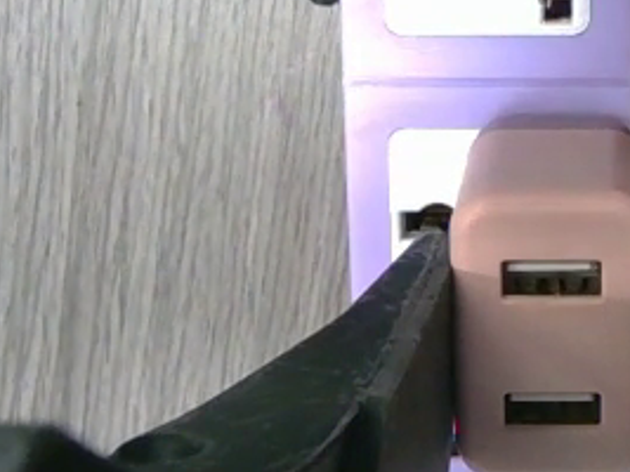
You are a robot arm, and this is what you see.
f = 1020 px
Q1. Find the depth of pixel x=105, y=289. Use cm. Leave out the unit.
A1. 22.7

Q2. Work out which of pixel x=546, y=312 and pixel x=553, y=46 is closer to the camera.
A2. pixel x=546, y=312

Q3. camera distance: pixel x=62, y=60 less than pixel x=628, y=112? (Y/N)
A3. N.

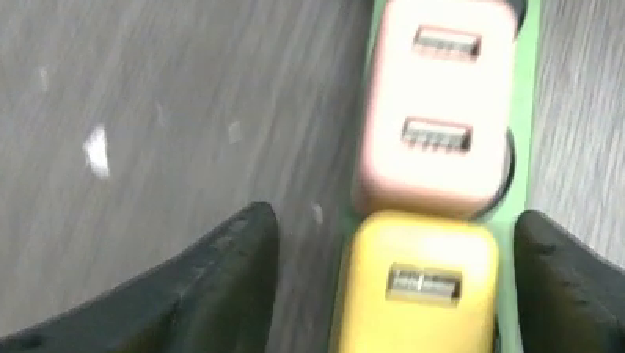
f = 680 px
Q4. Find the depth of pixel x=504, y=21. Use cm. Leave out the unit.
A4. 12.2

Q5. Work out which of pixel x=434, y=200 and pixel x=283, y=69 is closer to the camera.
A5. pixel x=434, y=200

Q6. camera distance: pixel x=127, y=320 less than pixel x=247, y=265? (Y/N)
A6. Y.

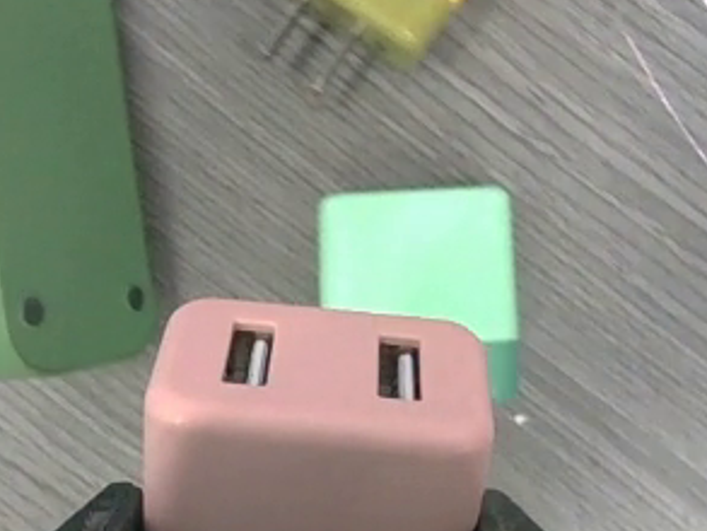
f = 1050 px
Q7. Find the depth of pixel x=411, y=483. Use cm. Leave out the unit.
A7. 11.5

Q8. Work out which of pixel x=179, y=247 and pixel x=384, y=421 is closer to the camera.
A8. pixel x=384, y=421

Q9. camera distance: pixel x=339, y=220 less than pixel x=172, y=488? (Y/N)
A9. N.

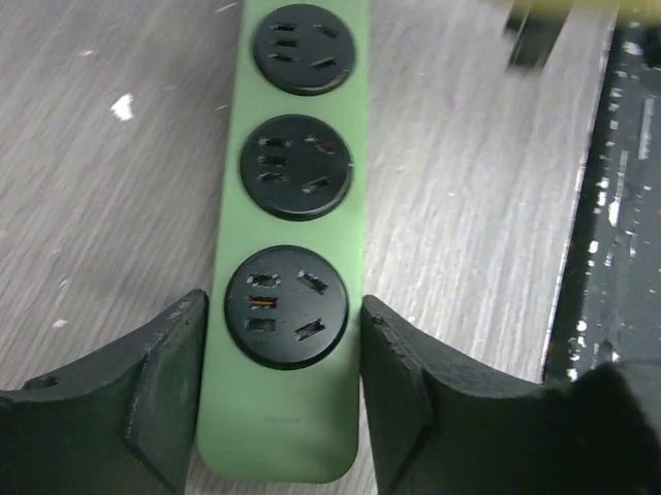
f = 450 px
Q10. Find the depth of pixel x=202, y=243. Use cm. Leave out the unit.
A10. 15.9

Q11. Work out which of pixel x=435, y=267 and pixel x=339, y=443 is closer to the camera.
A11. pixel x=339, y=443

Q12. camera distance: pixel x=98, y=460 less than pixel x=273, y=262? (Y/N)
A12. Y.

